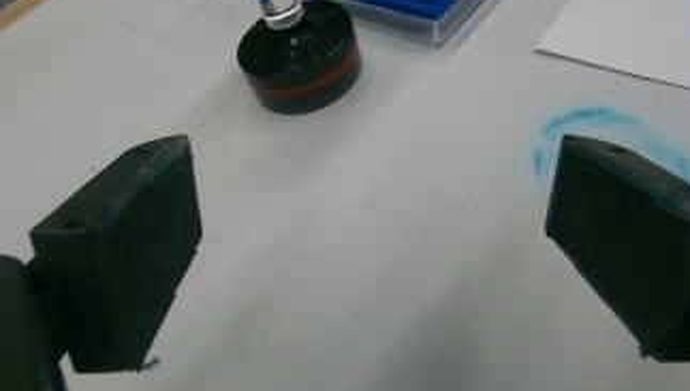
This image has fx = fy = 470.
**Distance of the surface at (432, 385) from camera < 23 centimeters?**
yes

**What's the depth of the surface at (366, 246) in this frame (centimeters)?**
15.8 centimeters

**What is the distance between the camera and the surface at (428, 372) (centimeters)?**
13.0 centimeters

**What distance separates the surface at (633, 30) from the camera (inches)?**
7.2 inches

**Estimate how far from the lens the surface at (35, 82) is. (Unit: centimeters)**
27.9 centimeters

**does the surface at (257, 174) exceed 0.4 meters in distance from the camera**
no

